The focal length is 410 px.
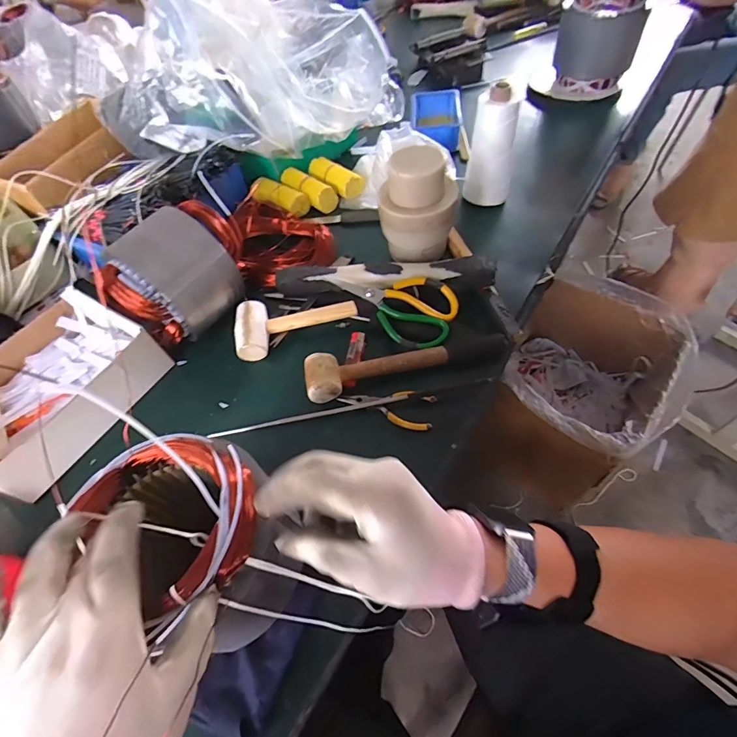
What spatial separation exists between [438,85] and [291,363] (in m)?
0.93

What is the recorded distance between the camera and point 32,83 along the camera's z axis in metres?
1.03

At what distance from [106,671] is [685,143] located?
9.176 feet

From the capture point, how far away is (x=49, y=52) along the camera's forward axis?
1050 millimetres

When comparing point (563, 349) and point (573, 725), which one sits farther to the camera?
point (563, 349)

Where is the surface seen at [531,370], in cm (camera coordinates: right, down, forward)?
(45.7, 0.5, 113.5)

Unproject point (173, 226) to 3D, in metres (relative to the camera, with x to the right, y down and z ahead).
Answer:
(-0.245, -0.178, 0.510)

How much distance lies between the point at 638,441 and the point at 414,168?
2.113 feet

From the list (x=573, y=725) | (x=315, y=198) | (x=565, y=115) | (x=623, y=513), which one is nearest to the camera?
(x=573, y=725)

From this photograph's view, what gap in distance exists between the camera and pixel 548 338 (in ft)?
3.95

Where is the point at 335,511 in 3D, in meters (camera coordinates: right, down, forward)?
(-0.019, 0.083, 0.235)

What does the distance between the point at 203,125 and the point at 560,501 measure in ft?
3.90

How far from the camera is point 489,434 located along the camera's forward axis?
42.83 inches

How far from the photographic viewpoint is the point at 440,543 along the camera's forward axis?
0.811 ft

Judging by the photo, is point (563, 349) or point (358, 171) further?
point (563, 349)

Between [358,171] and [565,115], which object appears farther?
[565,115]

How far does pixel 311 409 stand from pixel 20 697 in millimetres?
355

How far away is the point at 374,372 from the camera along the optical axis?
520 millimetres

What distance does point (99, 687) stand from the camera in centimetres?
19.7

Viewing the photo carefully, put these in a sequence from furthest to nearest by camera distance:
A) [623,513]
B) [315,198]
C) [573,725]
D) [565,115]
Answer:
[623,513]
[565,115]
[315,198]
[573,725]

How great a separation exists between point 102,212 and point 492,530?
29.05 inches

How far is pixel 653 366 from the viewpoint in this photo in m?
1.00

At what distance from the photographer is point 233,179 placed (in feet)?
2.42
